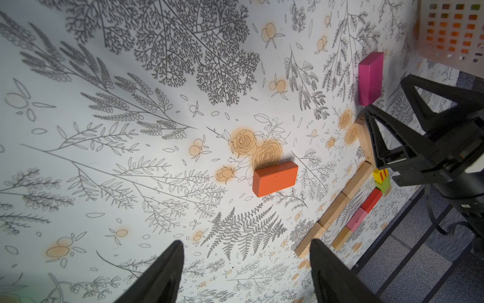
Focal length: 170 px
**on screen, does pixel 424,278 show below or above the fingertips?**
Below.

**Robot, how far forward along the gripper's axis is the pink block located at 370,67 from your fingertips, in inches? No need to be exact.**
7 in.

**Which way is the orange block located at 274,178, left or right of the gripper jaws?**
Right.

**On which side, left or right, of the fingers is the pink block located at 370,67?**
Right.

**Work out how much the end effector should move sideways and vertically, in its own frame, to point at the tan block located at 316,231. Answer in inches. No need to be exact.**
6 in to the right / 8 in down.

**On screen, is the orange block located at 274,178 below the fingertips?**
No.

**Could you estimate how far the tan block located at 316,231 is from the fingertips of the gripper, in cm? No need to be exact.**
30 cm.

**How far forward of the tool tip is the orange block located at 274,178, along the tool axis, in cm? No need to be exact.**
11 cm.

